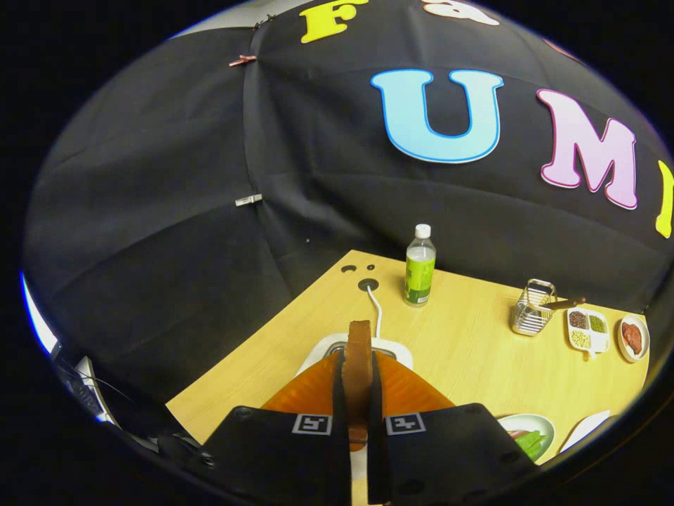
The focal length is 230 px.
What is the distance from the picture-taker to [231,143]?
26.17 inches

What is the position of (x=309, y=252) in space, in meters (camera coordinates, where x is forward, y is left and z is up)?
(0.946, 0.115, 0.002)

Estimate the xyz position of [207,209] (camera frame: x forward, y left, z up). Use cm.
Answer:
(65.7, 42.6, 16.6)

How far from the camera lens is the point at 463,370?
331mm

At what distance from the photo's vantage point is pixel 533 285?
38.0 cm

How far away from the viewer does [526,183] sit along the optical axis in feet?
1.292

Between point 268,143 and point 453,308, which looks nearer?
point 453,308

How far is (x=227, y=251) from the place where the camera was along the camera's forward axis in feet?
2.434

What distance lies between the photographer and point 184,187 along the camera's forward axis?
57.4 centimetres

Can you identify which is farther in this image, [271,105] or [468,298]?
[271,105]

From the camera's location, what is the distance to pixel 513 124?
0.332 m

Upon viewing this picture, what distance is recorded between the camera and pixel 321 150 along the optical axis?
0.674 metres

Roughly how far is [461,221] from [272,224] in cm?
66.9

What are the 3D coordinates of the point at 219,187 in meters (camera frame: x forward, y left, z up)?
(0.678, 0.401, 0.255)

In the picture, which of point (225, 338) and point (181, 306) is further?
point (225, 338)

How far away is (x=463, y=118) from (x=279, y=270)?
0.895 meters

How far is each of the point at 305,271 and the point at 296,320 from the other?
45.5cm

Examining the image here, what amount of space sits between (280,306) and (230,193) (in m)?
0.574

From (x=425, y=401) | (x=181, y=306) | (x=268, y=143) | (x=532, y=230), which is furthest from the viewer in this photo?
(x=268, y=143)

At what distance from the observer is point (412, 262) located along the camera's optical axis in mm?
464

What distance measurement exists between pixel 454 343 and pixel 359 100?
2.447 ft

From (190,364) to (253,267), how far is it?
0.502 meters

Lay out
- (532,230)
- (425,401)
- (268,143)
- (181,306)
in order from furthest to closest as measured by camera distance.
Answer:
1. (268,143)
2. (181,306)
3. (532,230)
4. (425,401)
